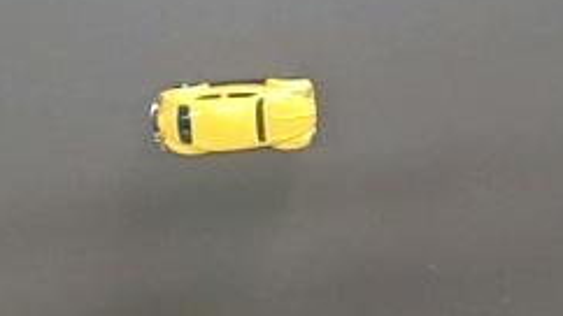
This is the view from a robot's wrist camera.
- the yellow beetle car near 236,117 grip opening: 4.5 cm
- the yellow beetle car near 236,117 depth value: 58.4 cm
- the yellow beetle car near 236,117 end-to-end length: 10.9 cm
